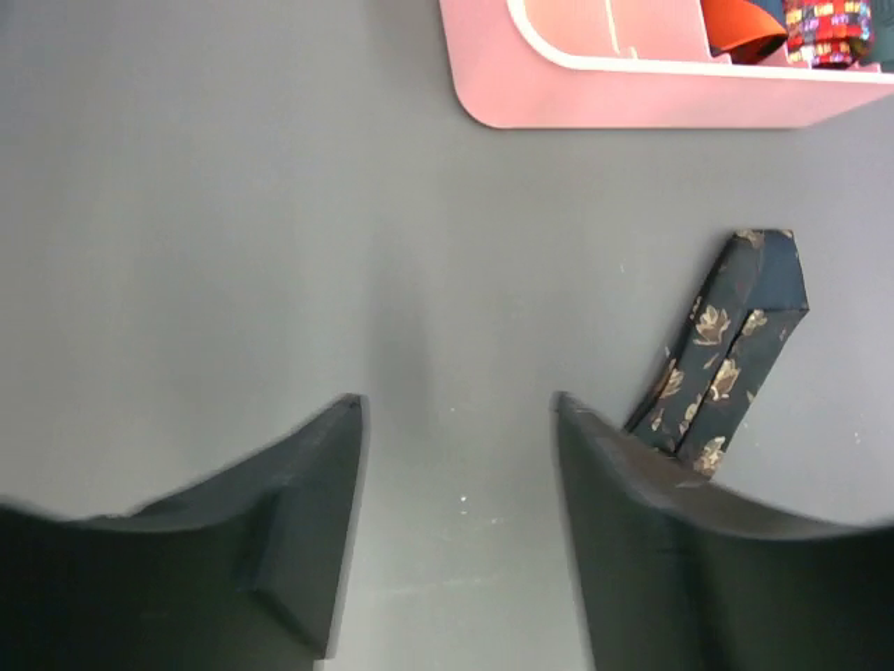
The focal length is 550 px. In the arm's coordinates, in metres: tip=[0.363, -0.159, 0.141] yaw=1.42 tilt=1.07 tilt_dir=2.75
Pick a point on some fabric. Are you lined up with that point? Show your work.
Fabric: at (749, 306)
Where the gripper would land if it went straight down: (359, 413)
Gap right in the image ≈ 0.251 m
Gap up in the image ≈ 0.067 m
Image right, in the arm's axes = (cos(yaw), sin(yaw)) = (cos(1.42), sin(1.42)) = (0.150, 0.989)
Image up, in the arm's axes = (-sin(yaw), cos(yaw)) = (-0.989, 0.150)
Move = gap right * image right + gap up * image up = 0.251 * (0.150, 0.989) + 0.067 * (-0.989, 0.150) = (-0.029, 0.258) m
Target = tip + move = (0.363, -0.159) + (-0.029, 0.258) = (0.334, 0.099) m
Distance to move = sqrt((-0.029)^2 + 0.258^2) = 0.260 m
Lined up (within 0.02 m)? 0.260 >= 0.02, so no
